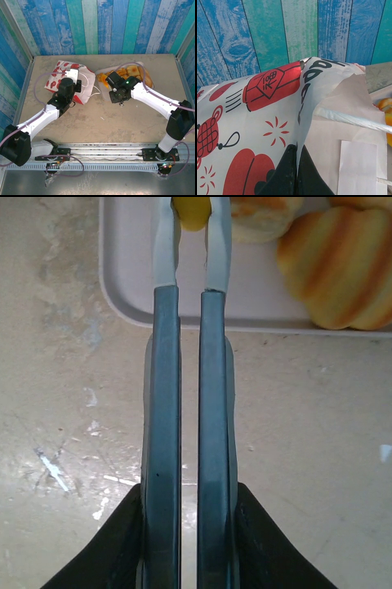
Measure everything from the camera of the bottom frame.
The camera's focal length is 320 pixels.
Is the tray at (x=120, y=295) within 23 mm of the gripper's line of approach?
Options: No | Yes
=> No
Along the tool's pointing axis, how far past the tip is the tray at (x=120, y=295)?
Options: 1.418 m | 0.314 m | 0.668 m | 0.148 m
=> 0.148 m
